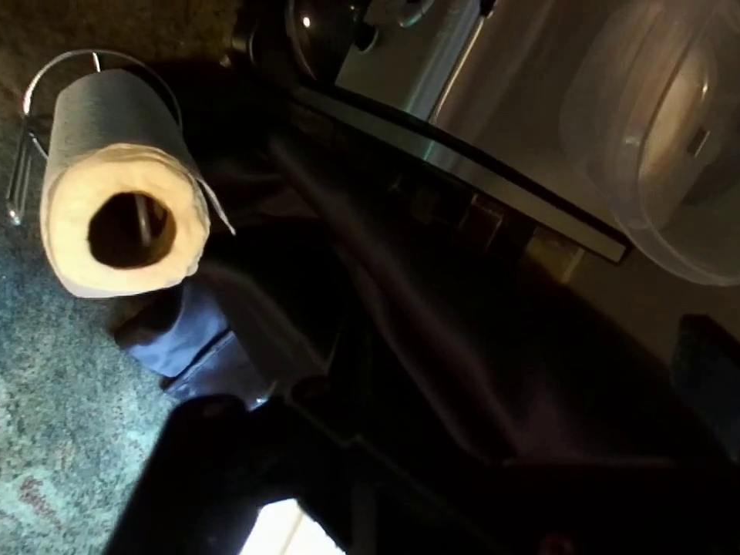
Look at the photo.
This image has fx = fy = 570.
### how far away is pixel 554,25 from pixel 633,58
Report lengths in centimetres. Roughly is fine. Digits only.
6

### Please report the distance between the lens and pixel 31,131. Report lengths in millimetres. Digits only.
511

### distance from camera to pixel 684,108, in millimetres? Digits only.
350

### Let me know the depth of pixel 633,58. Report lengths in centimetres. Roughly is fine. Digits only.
25

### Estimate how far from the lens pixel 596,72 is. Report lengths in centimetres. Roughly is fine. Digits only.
28

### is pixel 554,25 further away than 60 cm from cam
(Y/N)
N

